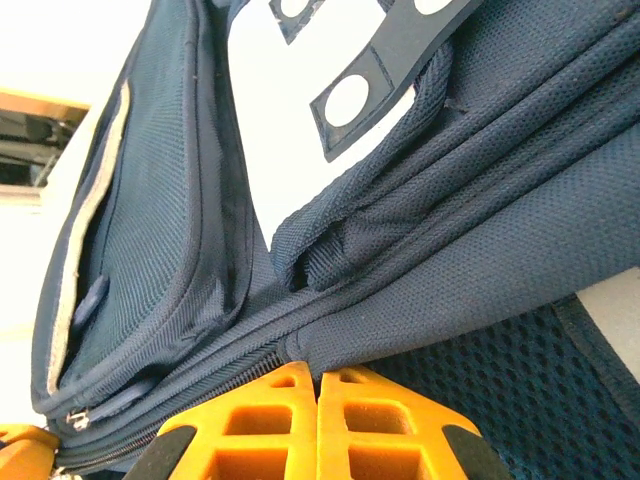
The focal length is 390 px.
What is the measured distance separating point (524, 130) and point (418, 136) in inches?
0.76

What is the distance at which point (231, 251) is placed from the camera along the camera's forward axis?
12.9 centimetres

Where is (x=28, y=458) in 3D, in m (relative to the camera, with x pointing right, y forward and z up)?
(-0.115, 0.156, -0.088)

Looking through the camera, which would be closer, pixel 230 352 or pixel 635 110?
pixel 635 110

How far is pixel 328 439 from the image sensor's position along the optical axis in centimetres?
6.0

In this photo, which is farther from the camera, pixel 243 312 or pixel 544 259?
pixel 243 312

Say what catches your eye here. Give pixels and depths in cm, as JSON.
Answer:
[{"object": "large navy blue fabric backpack", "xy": [480, 240], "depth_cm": 7.4}]

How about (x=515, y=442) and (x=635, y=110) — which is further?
(x=515, y=442)

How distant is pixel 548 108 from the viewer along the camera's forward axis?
0.066 m

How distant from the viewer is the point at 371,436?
2.40 inches

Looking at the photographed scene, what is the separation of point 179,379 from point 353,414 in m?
0.071

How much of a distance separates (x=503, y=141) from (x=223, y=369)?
9.0 cm

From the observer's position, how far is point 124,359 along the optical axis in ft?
0.416

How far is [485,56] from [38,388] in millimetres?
204

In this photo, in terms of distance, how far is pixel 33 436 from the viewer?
16.1cm

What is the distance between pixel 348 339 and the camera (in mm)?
86

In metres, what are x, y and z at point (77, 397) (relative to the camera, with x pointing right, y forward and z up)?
(-0.088, 0.143, -0.059)

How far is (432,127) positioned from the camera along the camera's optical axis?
0.079m
